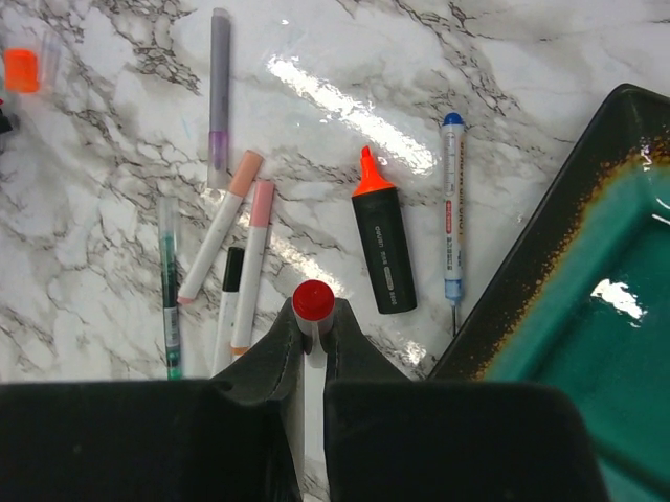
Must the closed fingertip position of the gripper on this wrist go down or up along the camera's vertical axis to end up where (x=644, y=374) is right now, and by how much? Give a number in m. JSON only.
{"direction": "down", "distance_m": 0.041}

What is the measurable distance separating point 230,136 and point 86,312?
0.203m

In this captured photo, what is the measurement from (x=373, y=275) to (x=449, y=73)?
0.124 m

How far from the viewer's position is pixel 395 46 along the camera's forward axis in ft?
0.792

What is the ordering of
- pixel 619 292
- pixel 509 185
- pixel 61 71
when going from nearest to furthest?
pixel 619 292
pixel 509 185
pixel 61 71

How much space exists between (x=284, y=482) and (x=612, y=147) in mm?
204

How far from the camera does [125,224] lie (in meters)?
0.325

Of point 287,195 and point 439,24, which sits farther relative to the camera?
point 287,195

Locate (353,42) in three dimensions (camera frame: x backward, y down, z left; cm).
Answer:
(-25.0, -12.9, -0.9)

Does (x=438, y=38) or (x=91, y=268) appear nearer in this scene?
(x=438, y=38)

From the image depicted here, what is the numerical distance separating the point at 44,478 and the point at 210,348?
0.292 m

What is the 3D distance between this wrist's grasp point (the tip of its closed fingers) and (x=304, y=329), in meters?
0.034

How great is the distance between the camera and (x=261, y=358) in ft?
0.298

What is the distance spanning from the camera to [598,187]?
19.6cm

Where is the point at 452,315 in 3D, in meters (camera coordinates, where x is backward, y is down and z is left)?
(-0.240, 0.036, -0.067)

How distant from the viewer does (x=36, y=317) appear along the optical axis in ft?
1.218

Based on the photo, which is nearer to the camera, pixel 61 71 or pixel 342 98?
pixel 342 98

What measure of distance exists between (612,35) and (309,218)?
0.627ft

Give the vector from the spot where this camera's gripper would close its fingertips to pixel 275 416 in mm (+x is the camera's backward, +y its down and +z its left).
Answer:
(86, 5, 3)

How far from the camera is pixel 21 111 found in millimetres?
354

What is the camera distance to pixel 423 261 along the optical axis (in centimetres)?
24.5

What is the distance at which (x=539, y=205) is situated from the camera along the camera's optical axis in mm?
201

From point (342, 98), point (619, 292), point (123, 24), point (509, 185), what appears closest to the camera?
point (619, 292)

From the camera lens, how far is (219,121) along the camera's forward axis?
0.911ft

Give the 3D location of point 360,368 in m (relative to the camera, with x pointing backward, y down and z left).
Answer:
(-0.084, 0.024, -0.005)

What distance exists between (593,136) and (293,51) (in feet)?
0.595

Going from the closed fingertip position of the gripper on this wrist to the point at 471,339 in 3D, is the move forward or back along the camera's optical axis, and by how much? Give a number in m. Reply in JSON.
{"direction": "forward", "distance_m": 0.071}
